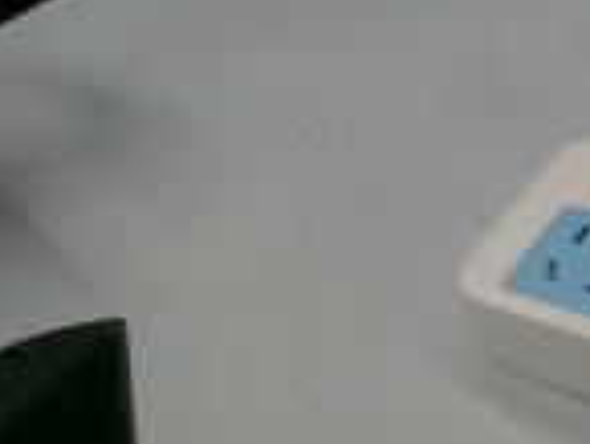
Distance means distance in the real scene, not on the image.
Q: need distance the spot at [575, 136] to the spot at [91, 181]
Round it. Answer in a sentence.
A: My estimate is 0.21 metres.
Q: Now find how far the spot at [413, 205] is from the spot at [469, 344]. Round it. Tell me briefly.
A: About 0.07 metres apart.
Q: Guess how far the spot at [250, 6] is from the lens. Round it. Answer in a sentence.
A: It's roughly 0.48 metres from the lens.
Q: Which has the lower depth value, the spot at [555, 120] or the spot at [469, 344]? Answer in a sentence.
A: The spot at [469, 344] sits closer.
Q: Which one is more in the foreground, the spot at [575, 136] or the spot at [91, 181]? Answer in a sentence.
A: The spot at [575, 136] is closer.
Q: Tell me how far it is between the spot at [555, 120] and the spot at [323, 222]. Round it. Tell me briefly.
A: Looks like 0.09 metres.
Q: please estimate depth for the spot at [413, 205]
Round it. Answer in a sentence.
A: Its depth is about 0.30 metres.
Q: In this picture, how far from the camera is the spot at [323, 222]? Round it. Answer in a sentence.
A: It's roughly 0.32 metres from the lens.
